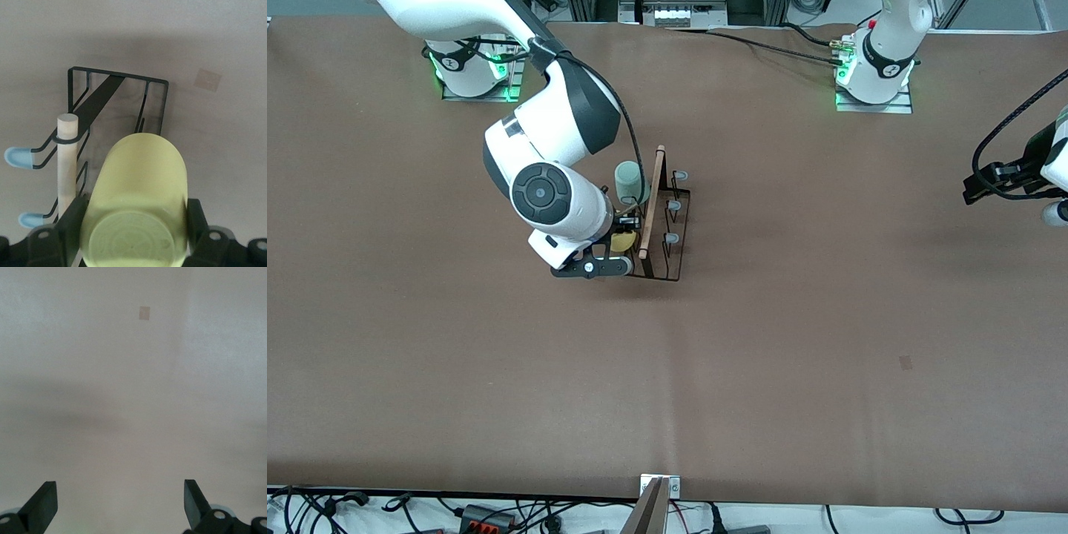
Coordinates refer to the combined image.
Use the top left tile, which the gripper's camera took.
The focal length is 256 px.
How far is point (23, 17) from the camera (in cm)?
31.6
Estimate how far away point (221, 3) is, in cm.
28.8
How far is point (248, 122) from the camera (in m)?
0.342
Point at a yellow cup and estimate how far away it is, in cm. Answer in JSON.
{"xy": [138, 205], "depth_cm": 12.9}
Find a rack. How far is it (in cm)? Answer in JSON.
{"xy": [99, 97], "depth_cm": 24.5}
